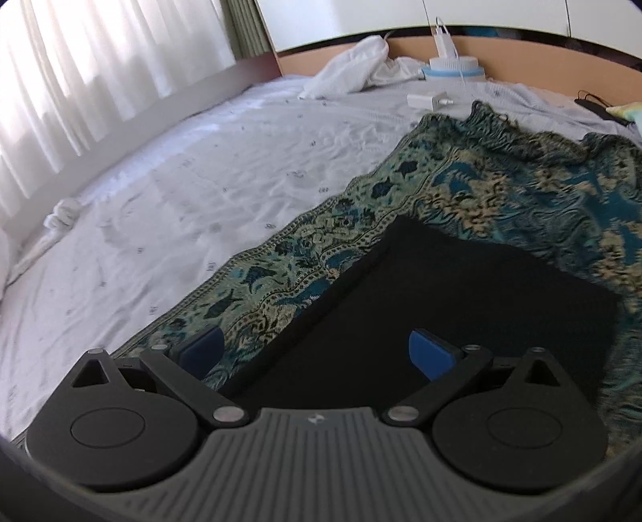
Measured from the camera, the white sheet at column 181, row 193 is 49.0 cm away.
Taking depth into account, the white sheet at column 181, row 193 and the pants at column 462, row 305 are 48.3 cm apart.
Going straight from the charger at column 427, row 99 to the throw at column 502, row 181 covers 26.2 cm.
